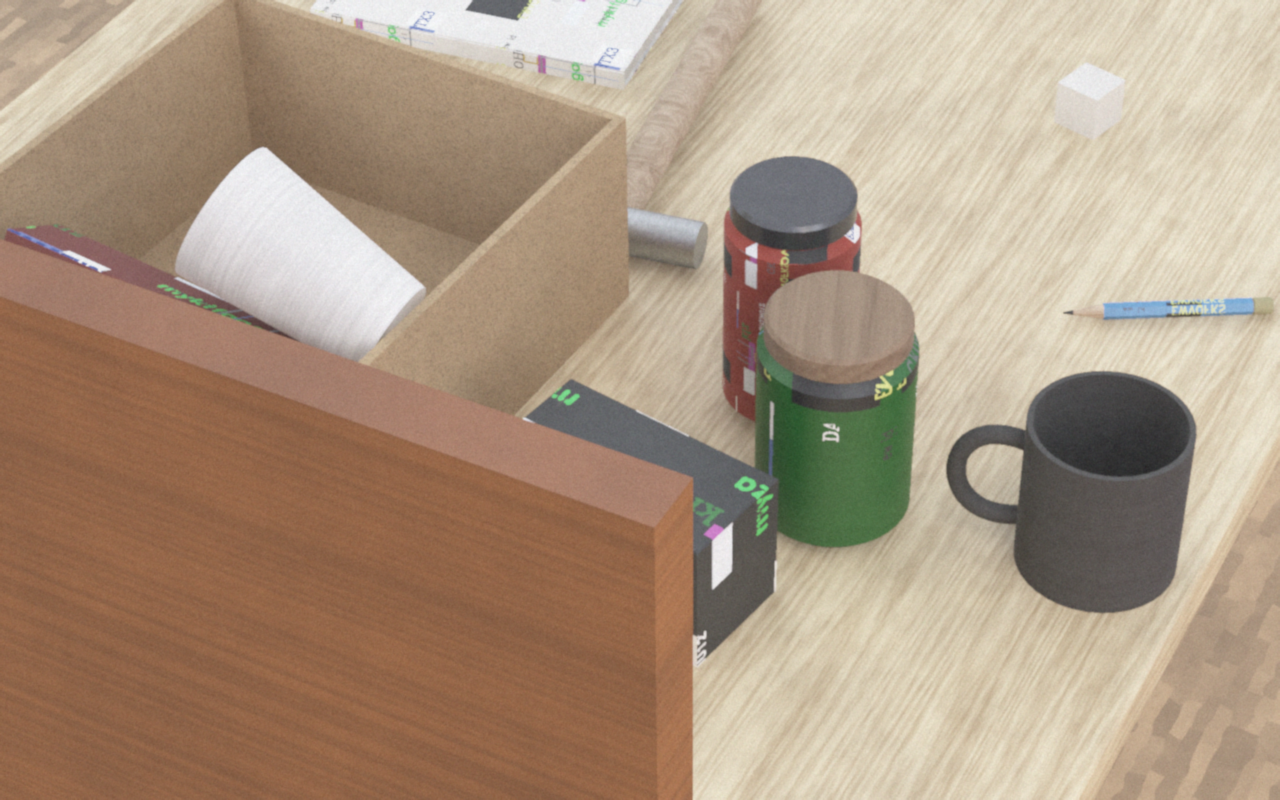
(1) Estimate depth: the pencil at (1177, 308).
Solution: Around 5.1 feet.
(2) Is it the case that the hammer at (670, 133) is closer to the camera than the jar at (837, 406)? (yes/no)
Solution: No
(3) Estimate how far from the lens the cube at (1089, 101) is.
Solution: 5.5 feet, roughly.
